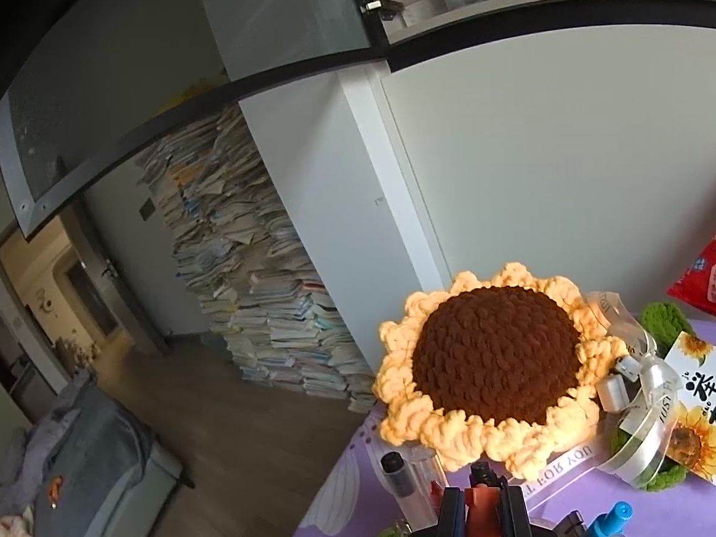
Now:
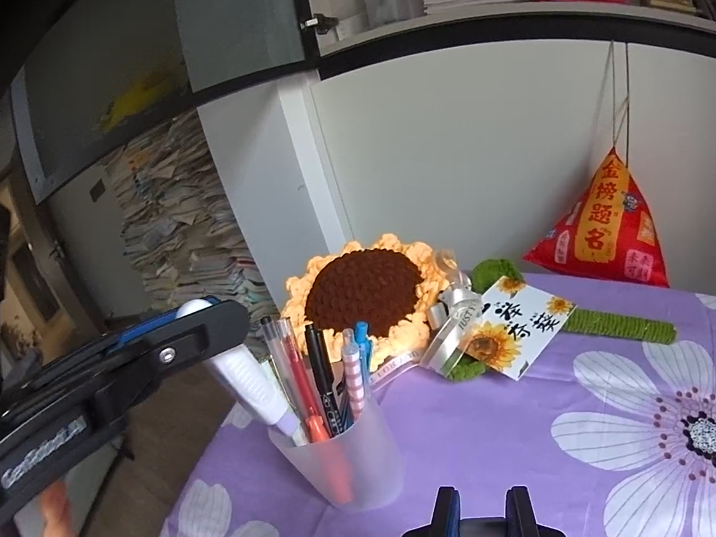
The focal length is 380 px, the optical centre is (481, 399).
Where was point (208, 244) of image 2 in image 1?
[269, 265]
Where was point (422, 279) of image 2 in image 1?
[578, 334]
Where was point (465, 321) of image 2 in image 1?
[665, 411]
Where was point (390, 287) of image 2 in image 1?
[545, 349]
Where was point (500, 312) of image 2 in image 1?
[693, 388]
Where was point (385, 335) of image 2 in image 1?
[541, 421]
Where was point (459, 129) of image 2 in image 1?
[576, 130]
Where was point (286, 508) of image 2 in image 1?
out of view
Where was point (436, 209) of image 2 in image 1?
[548, 228]
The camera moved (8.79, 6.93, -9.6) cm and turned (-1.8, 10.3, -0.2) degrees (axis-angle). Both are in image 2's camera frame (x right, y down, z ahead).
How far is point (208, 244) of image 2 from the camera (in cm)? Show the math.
Match in image 1: (269, 265)
Lens distortion: too large to triangulate
Depth: about 82.0 cm
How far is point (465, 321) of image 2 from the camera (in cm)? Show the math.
Match in image 1: (665, 411)
Lens distortion: too large to triangulate
Depth: about 33.0 cm
